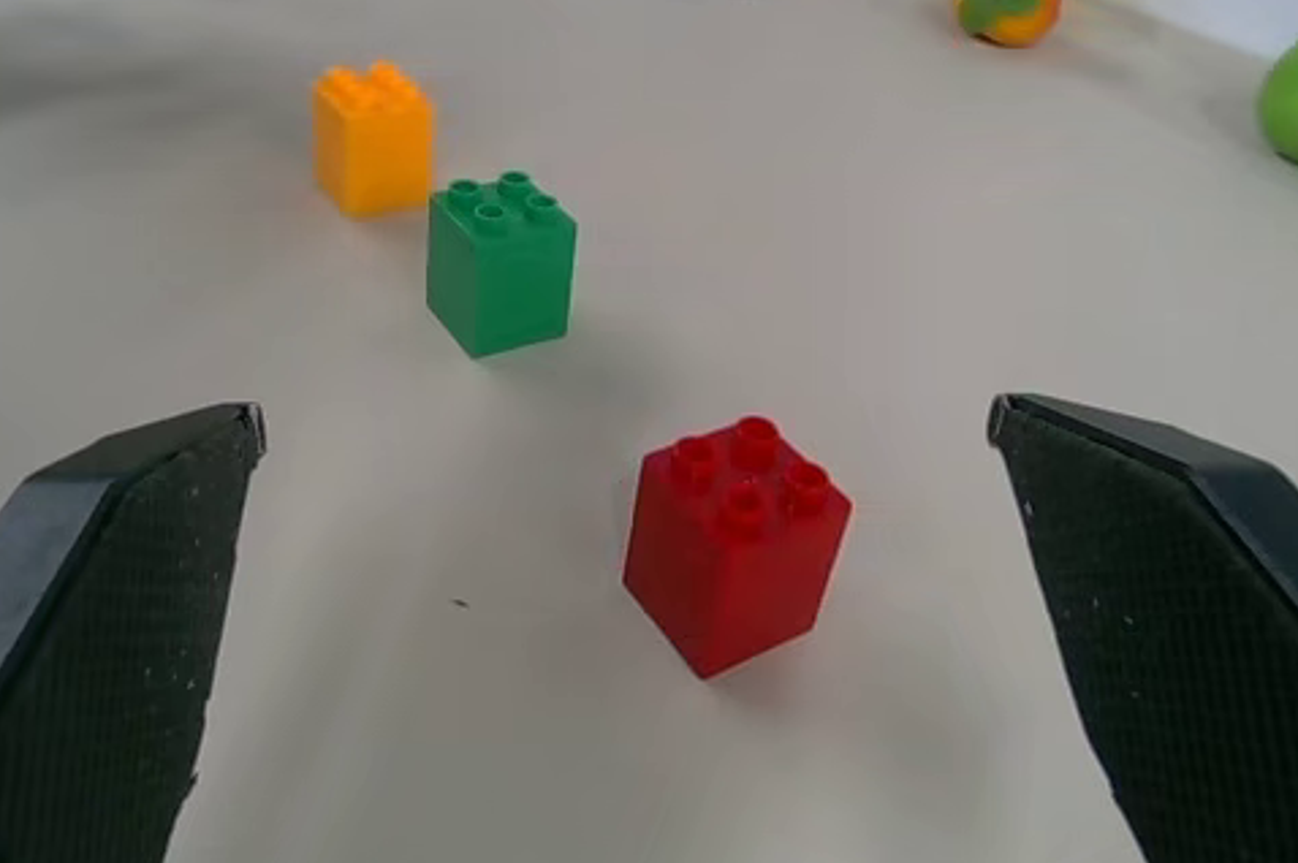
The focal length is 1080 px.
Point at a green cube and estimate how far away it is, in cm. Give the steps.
Location: (501, 270)
Endpoints: (501, 177), (501, 351)
Span in the image = 351 − 177 = 174 px
True span ≈ 5.0 cm
Depth = focal length × true span ÷ span in the image = 1080 × 5.0 ÷ 174 = 31.0 cm
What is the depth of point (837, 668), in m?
0.231
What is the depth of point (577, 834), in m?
0.193
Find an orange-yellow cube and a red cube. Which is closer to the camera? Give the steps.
Orange-yellow cube: pixel (373, 120), depth ≈ 35.0 cm
Red cube: pixel (742, 522), depth ≈ 20.7 cm
Compare the depths: 20.7 < 35.0
Closer to the camera: red cube
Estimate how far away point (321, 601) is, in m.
0.232
